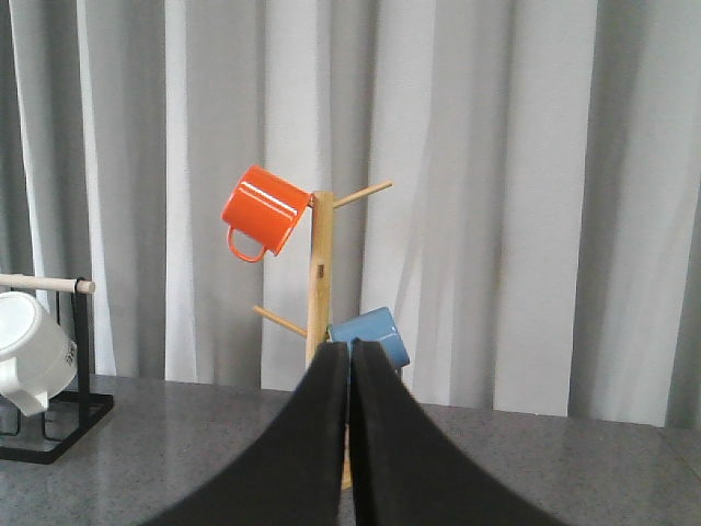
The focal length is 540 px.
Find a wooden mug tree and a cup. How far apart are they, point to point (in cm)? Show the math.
Wooden mug tree: pixel (324, 203), depth ~ 52.1 cm
Cup: pixel (264, 208), depth ~ 49.9 cm
Difference in the image plane ~ 5.5 cm
Depth difference = 52.1 - 49.9 = 2.2 cm
Distance = sqrt(difference in the image plane**2 + depth difference**2) = sqrt(5.5**2 + 2.2**2) = 5.9 cm
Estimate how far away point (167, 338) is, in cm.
74.6
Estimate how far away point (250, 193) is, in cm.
50.0
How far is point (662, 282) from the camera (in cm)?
65.6
